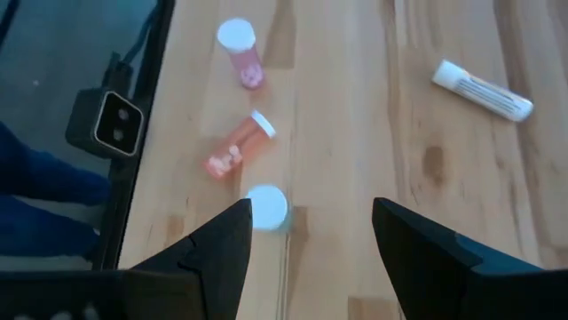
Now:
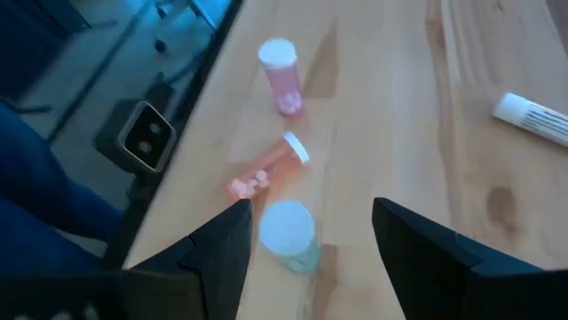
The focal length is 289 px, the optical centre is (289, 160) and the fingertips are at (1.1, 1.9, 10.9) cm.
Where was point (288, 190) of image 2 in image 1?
[260, 161]
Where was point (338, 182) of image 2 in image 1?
[303, 151]
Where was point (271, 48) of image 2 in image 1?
[229, 30]
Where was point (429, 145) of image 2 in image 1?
[379, 111]
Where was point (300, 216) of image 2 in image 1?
[277, 200]
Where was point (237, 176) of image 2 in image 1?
[212, 153]
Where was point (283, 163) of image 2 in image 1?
[252, 138]
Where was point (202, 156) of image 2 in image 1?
[175, 134]
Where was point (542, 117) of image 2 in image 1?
[469, 85]
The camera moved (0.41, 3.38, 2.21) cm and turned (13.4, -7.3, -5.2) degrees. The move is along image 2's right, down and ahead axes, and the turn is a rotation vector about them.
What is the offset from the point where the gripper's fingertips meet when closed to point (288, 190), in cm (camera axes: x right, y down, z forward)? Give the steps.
In image 1: (260, 161)
Lens distortion: small
Without the rotation = (260, 161) rotated by (-13.4, 7.3, 5.2) degrees = (294, 229)
Parallax in y = 229 - 190 = 39 px
Pixels from centre = 229 - 160 = 69 px
Depth = (focal length × move down - pixels from centre × move ahead) / parallax = (289 × 3.38 - 69 × 2.21) / 39 = (976.82 - 152.49) / 39 = 824.33 / 39 = 21.1 cm
Right of the camera = (x - centre x) × depth / focal length = (288 - 289) × 21.1 / 289 = -0.1 cm
Down from the camera = (y - centre y) × depth / focal length = (190 - 160) × 21.1 / 289 = 2.2 cm
From the fingertips = (right, down, depth) - fingertips = (-0.1, 2.2, 21.1) - (1.1, 1.9, 10.9) = (-1.2, 0.3, 10.2) cm
Would the fingertips close on that exact spot? no
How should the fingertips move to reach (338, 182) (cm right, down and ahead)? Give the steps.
In image 1: (303, 151)
Lens distortion: small
Without the rotation = (303, 151) rotated by (-13.4, 7.3, 5.2) degrees = (339, 223)
Parallax in y = 223 - 182 = 41 px
Pixels from centre = 223 - 160 = 63 px
Depth = (focal length × move down - pixels from centre × move ahead) / parallax = (289 × 3.38 - 63 × 2.21) / 41 = (976.82 - 139.23) / 41 = 837.59 / 41 = 20.4 cm
Right of the camera = (x - centre x) × depth / focal length = (338 - 289) × 20.4 / 289 = 3.5 cm
Down from the camera = (y - centre y) × depth / focal length = (182 - 160) × 20.4 / 289 = 1.6 cm
From the fingertips = (right, down, depth) - fingertips = (3.5, 1.6, 20.4) - (1.1, 1.9, 10.9) = (2.4, -0.3, 9.5) cm
Would the fingertips close on that exact spot? no
